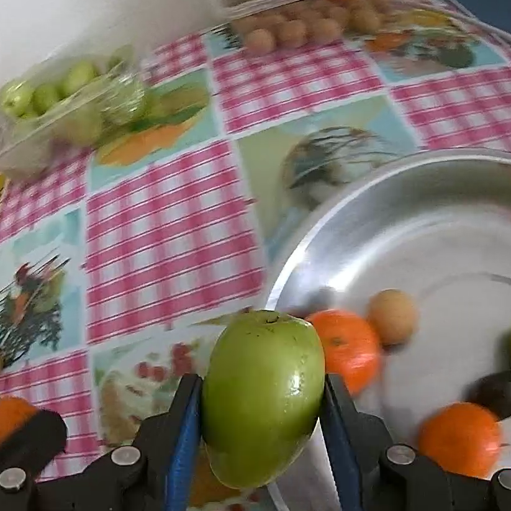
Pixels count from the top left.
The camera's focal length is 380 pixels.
When rendering a z-buffer whose values increase with distance from the camera, which has the smaller value, the green mango at (x=263, y=397) or the small brown fruit at (x=392, y=316)? -> the green mango
Were the green mango at (x=263, y=397) and the small brown fruit at (x=392, y=316) swapped, would the camera then see the small brown fruit at (x=392, y=316) to the right or left of the green mango at (x=263, y=397)? -> left
If pixels are streamed from the bottom row upward, does the small brown fruit at (x=392, y=316) arrive before the green mango at (x=263, y=397)? -> no
If the photo were rotated 90 degrees counterclockwise, would the green mango at (x=263, y=397) appear above or below the small brown fruit at (x=392, y=316)? -> below
